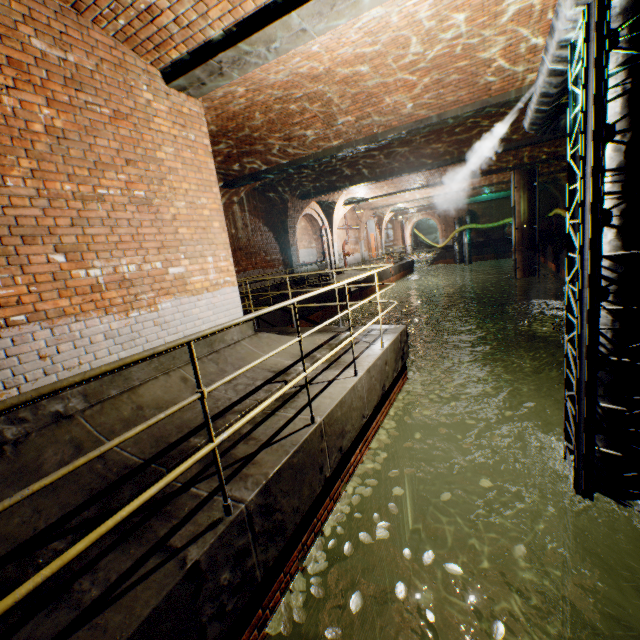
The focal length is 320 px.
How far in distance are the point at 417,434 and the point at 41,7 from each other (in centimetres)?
679

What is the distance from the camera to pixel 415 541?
6520 millimetres

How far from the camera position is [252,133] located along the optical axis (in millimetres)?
7727

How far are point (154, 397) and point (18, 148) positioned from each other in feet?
9.23

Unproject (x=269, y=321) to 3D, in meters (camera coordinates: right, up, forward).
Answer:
(-1.70, -0.05, 10.75)

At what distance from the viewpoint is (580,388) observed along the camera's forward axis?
3189 millimetres

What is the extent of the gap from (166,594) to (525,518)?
28.8ft

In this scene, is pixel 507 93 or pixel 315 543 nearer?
pixel 315 543

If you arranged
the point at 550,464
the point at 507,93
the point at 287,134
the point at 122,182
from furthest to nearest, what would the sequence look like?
1. the point at 550,464
2. the point at 287,134
3. the point at 507,93
4. the point at 122,182

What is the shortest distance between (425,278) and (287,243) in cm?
2347

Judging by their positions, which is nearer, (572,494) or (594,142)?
(594,142)

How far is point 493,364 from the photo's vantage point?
669 inches

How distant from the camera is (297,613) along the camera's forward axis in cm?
270

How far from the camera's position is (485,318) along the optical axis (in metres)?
25.9

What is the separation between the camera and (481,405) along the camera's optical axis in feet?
43.0

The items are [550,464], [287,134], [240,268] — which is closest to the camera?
[287,134]

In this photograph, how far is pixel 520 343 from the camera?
18.8 meters

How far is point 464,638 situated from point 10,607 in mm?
6833

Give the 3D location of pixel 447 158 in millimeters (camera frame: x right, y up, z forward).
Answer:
(4666, 5910, 11711)

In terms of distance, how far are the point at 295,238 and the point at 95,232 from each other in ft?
43.2

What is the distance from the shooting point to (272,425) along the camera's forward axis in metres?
3.42

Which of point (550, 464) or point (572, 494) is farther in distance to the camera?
point (550, 464)

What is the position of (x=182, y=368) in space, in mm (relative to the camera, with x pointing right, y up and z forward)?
(-1870, -660, 4352)
